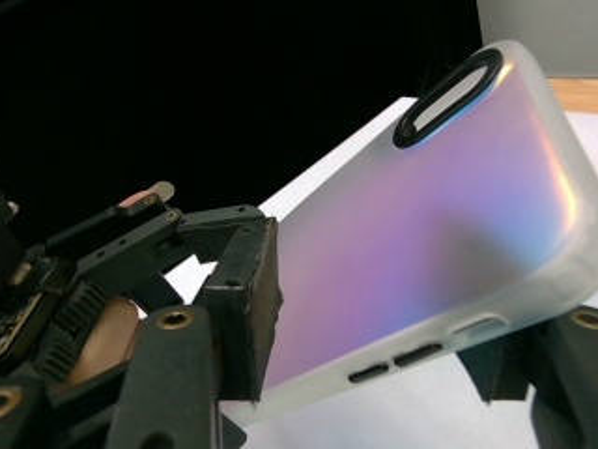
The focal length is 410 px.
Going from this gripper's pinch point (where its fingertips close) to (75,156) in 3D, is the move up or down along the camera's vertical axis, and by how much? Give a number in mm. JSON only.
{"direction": "up", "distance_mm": 151}

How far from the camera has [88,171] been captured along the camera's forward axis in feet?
2.960

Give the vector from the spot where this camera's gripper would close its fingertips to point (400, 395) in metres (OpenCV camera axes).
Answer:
(0.048, 0.099, 0.134)

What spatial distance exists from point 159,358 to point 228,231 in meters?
0.100

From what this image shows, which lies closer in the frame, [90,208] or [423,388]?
[423,388]

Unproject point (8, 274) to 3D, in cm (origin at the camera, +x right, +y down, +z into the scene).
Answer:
(-10.6, 1.8, 15.4)

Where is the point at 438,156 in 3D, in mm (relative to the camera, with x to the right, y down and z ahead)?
(23, -11, 67)

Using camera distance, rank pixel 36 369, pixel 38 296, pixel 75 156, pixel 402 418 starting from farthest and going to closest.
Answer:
pixel 75 156
pixel 402 418
pixel 38 296
pixel 36 369

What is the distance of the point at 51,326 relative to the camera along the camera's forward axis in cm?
15.4

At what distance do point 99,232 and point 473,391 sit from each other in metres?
0.215

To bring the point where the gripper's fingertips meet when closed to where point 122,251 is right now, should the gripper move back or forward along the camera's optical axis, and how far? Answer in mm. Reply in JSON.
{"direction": "forward", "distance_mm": 65}

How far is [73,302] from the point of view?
166mm

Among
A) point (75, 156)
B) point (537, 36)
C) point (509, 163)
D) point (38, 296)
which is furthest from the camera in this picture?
point (537, 36)

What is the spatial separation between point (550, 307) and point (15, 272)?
0.179 metres

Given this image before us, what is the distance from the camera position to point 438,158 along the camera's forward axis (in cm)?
6.6

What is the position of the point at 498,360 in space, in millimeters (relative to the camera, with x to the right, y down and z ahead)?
(45, 31, 89)

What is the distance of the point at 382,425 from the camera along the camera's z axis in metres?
0.238

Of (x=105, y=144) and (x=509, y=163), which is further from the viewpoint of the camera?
(x=105, y=144)

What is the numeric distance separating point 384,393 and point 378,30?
133.8 centimetres

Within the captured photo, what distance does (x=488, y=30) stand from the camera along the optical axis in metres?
1.543

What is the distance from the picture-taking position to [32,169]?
0.843 meters

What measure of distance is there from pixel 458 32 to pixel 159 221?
4.853 feet

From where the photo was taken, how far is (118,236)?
191mm

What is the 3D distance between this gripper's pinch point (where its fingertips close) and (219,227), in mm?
77

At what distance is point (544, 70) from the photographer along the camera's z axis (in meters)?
1.465

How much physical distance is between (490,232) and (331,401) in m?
0.246

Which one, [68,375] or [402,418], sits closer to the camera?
[68,375]
